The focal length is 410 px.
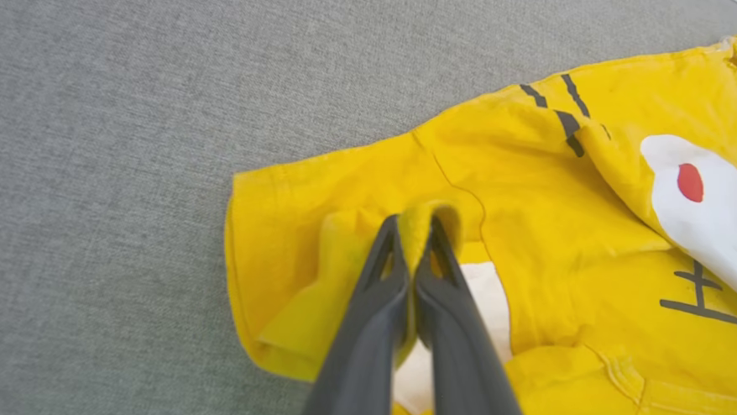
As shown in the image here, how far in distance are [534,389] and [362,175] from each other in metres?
0.104

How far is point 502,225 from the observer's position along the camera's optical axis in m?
0.169

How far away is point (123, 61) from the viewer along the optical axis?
0.155 meters

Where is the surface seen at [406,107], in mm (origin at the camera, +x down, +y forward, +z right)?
(-45, 180, 17)

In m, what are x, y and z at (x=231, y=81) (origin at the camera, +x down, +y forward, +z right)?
(-0.050, 0.163, -0.054)

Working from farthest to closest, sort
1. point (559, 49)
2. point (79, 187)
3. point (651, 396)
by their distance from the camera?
point (559, 49) > point (651, 396) > point (79, 187)

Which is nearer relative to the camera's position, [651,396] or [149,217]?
[149,217]

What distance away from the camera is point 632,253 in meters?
0.188

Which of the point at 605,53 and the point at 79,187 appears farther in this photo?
the point at 605,53

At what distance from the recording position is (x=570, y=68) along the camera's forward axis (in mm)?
219

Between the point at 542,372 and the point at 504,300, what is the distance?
0.030 m

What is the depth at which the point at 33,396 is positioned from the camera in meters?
0.125

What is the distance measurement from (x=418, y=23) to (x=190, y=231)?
0.141 meters

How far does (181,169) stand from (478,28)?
158mm

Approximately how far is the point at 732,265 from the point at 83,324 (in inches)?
10.73

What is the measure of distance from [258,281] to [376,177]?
0.193ft

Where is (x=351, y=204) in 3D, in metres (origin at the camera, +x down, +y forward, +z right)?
(-0.001, 0.156, -0.006)

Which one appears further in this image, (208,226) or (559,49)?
(559,49)

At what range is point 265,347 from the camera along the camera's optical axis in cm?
13.8

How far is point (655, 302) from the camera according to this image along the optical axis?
187 millimetres

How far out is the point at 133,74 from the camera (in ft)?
0.507

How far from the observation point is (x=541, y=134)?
0.181 metres

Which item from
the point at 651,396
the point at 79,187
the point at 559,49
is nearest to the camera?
the point at 79,187
